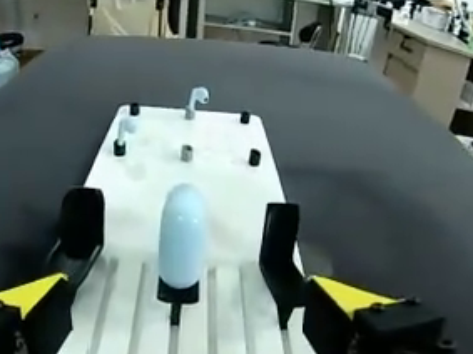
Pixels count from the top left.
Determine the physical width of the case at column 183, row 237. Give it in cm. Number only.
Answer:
2
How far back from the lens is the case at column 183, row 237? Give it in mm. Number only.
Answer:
168
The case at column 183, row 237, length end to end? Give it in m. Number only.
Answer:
0.05
